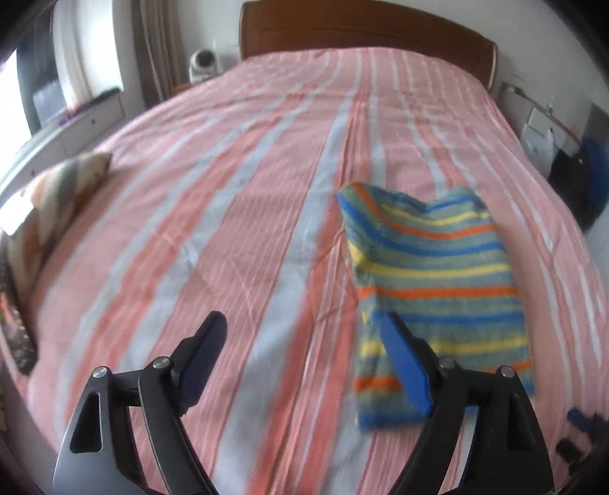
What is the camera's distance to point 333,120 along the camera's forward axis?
0.418m

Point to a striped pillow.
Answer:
(57, 201)

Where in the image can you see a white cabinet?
[78, 120]

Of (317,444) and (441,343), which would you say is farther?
(441,343)

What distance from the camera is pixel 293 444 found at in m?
0.111

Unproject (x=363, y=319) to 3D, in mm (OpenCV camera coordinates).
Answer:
(46, 50, 166)

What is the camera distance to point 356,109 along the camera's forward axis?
48.8 cm

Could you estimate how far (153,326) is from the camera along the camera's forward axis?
0.155m

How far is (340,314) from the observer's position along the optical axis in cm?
17.0

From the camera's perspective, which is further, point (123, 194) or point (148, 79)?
point (148, 79)

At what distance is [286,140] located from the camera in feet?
1.129

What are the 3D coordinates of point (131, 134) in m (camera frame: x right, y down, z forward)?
(-0.435, -0.300, 0.423)

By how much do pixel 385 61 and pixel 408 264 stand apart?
124.1cm

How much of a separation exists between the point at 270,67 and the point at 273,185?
3.645 feet

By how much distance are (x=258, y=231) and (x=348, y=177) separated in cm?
13.6

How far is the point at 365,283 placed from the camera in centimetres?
18.4

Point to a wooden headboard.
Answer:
(365, 34)

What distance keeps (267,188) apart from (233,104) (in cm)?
40.9

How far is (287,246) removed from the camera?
0.210 m

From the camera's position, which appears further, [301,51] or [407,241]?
[301,51]
